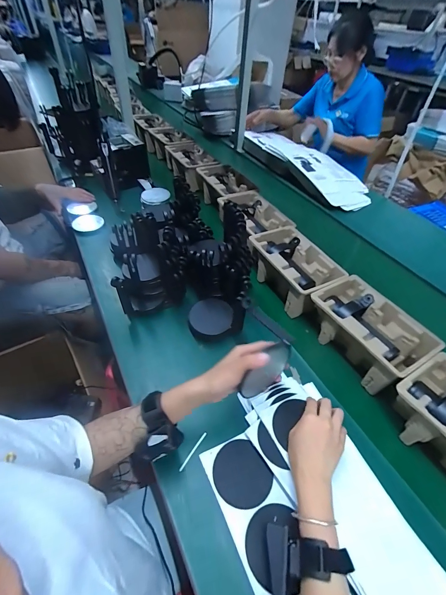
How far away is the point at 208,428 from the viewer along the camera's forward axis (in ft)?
1.61

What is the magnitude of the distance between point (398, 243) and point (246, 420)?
2.877 ft

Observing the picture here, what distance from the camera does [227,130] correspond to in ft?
5.05

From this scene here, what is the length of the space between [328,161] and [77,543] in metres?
1.47

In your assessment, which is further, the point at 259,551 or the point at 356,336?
the point at 356,336

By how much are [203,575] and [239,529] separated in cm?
9.4

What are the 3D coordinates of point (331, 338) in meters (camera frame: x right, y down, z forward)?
(0.240, 0.091, 0.621)

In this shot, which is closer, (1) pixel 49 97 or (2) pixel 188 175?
(2) pixel 188 175

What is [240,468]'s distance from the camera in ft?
1.48

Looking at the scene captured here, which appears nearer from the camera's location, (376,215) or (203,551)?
(203,551)

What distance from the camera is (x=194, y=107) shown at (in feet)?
6.20

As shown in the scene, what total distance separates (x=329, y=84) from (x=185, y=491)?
1847 mm

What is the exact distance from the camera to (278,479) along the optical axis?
0.42 meters

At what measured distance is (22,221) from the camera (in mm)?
1091

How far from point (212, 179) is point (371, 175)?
1632 millimetres

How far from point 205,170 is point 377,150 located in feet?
4.94

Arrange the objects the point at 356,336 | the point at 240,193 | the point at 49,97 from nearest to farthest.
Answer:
the point at 356,336, the point at 240,193, the point at 49,97

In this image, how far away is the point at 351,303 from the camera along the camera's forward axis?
0.59 meters

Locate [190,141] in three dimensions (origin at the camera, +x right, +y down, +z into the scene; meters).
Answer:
(-0.141, -0.666, 1.195)

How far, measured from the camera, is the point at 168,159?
1.21 m

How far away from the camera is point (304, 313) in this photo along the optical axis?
70.7cm

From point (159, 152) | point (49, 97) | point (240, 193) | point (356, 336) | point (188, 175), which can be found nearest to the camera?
point (356, 336)

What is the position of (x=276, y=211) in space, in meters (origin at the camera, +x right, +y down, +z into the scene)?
(0.167, -0.266, 0.867)
